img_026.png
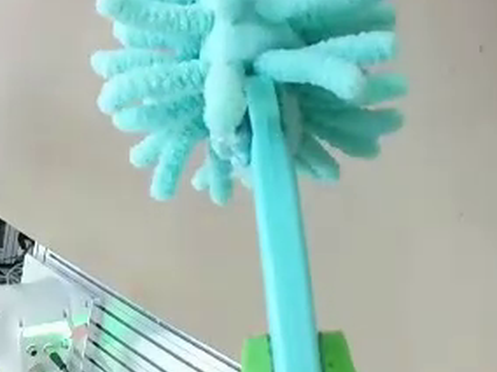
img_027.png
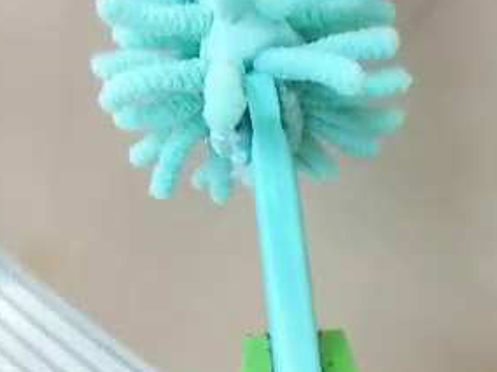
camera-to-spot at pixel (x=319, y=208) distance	0.45 metres
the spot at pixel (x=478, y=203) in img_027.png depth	0.40 metres
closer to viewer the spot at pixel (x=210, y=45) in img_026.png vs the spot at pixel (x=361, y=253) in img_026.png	the spot at pixel (x=210, y=45) in img_026.png
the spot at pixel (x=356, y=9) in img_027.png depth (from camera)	0.15 metres
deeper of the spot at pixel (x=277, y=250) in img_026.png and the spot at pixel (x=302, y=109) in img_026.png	the spot at pixel (x=302, y=109) in img_026.png
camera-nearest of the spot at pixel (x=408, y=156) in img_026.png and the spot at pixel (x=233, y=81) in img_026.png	the spot at pixel (x=233, y=81) in img_026.png
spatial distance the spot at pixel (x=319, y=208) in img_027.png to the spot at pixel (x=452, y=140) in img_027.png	0.10 metres
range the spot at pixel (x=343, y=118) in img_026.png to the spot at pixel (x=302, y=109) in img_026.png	0.01 metres
